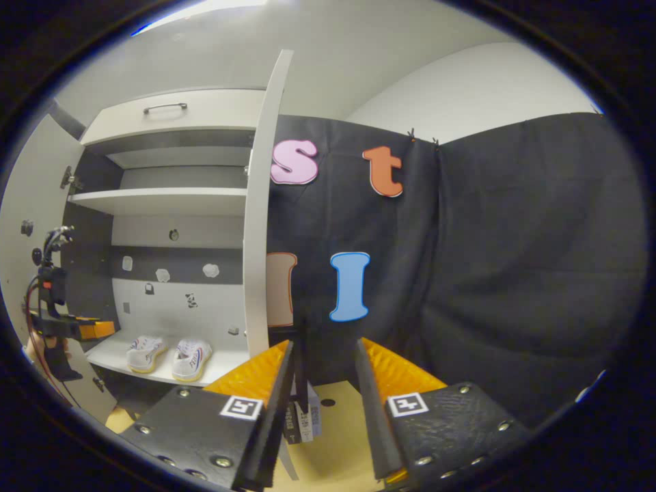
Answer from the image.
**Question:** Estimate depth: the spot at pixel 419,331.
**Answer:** It's 86.1 centimetres away.

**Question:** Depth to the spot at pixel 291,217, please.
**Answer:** Approximately 79.9 centimetres.

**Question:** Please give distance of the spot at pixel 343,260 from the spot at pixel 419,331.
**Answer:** ~52.2 centimetres

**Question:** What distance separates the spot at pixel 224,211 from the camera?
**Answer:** Its depth is about 52.7 centimetres.

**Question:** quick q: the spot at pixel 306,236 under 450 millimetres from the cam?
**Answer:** no

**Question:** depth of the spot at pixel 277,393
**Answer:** 7.6 centimetres or so.

